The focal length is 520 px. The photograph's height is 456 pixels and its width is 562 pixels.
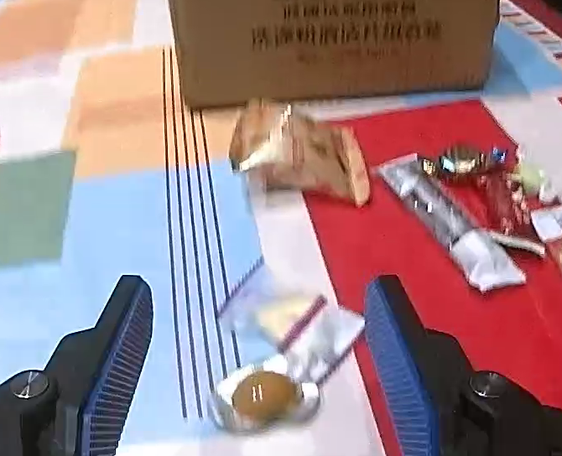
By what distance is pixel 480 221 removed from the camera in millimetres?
284

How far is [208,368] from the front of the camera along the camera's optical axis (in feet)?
0.756

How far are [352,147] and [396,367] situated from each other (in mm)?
243

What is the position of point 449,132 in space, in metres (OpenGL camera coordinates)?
(0.119, 0.065, -0.345)

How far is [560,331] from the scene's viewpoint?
0.760ft

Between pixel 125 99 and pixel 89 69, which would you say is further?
pixel 89 69

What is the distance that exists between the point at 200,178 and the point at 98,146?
0.086 meters

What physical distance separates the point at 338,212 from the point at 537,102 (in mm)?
206

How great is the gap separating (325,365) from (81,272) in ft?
0.457

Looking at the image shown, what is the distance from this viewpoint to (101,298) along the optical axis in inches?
10.12

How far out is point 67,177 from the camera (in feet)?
1.058

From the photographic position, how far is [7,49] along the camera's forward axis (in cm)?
47.1

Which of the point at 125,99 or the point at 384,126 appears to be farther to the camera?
the point at 125,99

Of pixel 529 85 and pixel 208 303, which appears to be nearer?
pixel 208 303

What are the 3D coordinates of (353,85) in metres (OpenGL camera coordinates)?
(0.053, 0.102, -0.362)

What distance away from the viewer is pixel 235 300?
24.4 centimetres

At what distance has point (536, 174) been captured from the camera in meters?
0.297

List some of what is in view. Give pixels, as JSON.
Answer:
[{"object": "clear wrapper", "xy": [262, 397]}]
